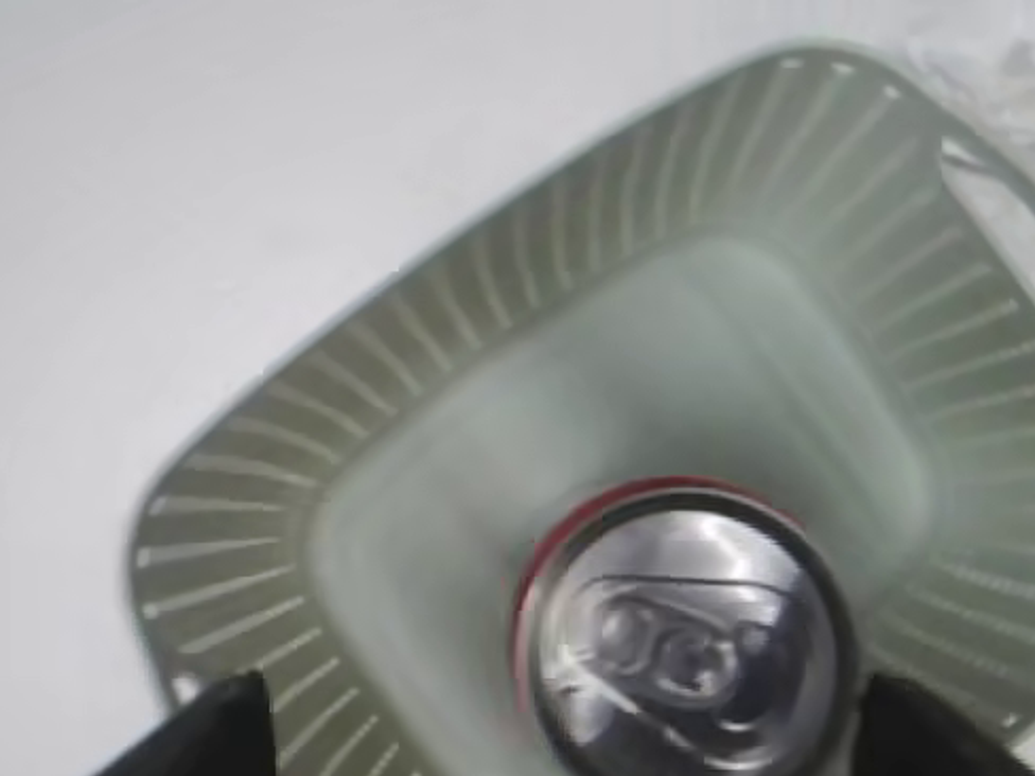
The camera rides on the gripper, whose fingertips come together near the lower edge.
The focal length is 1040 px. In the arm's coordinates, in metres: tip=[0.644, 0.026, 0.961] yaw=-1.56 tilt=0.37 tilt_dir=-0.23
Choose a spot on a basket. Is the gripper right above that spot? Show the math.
Basket: at (283, 533)
Where the gripper would land: (490, 593)
Error right in the picture ≈ -0.059 m
Error up in the picture ≈ 0.018 m
Picture right, in the arm's axes = (cos(yaw), sin(yaw)) = (cos(-1.56), sin(-1.56)) = (0.011, -1.000)
Picture up, in the arm's axes = (-sin(yaw), cos(yaw)) = (1.000, 0.011)
Move = error right × picture right + error up × picture up = -0.059 × (0.011, -1.000) + 0.018 × (1.000, 0.011) = (0.017, 0.059) m
New position = tip + move = (0.644, 0.026) + (0.017, 0.059) = (0.661, 0.085) m
Length of the move = √(0.017² + 0.059²) = 0.061 m
Lined up (within 0.02 m)? 0.061 ≥ 0.02, so no
